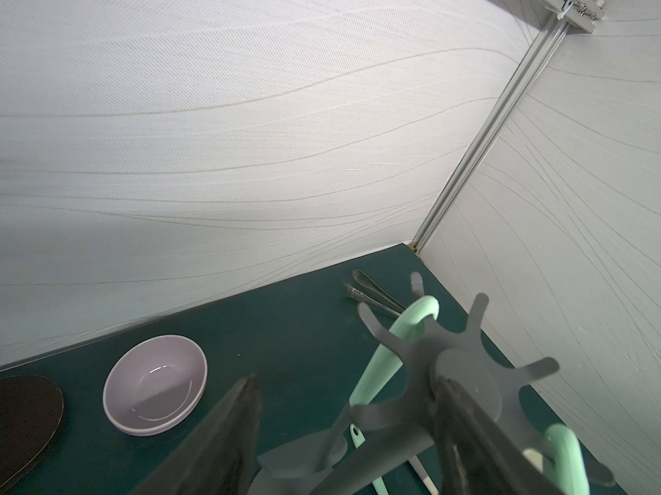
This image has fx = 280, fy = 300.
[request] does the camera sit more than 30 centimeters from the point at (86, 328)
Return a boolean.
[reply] true
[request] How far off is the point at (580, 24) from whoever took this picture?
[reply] 41.9 centimeters
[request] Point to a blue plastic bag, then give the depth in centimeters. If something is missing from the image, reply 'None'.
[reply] None
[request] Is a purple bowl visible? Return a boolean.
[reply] true
